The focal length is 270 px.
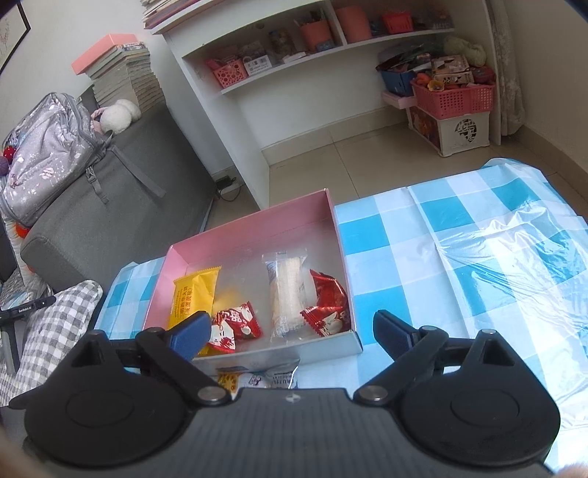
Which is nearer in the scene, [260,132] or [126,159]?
[126,159]

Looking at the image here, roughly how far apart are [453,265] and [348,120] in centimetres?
107.6

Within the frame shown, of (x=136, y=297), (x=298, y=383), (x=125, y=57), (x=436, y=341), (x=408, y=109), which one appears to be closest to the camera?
(x=436, y=341)

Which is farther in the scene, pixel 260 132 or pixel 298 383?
pixel 260 132

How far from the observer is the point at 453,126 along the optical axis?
0.771m

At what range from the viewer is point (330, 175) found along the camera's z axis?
3.385 feet

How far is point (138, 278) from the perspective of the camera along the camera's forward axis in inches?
17.40

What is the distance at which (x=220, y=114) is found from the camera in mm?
775

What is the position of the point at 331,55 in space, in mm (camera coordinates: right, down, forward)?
(164, -808, 915)

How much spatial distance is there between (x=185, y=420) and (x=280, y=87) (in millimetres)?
1210

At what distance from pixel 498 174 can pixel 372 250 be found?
0.232m

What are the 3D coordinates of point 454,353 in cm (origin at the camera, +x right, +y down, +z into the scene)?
(5.5, 3.5, 7.7)

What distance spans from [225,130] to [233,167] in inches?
16.67

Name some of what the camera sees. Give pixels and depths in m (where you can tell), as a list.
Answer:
- blue-and-white tablecloth (459, 239): 0.261 m
- bag (51, 154)

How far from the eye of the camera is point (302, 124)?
114.8 centimetres

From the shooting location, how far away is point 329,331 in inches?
8.90

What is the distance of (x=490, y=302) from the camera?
20.2 cm

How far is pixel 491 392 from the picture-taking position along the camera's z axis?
0.047m
